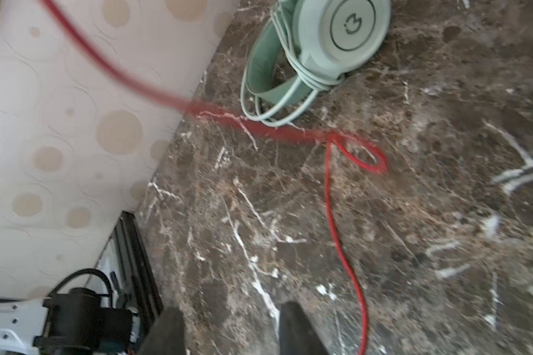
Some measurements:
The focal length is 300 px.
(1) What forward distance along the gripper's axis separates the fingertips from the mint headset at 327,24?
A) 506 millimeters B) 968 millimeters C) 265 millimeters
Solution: C)
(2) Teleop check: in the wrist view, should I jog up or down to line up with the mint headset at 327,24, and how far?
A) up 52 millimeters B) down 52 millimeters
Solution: A)
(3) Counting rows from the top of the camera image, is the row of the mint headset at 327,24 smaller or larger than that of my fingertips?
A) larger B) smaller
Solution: B)
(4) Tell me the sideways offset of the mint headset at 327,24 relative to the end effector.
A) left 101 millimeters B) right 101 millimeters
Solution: B)
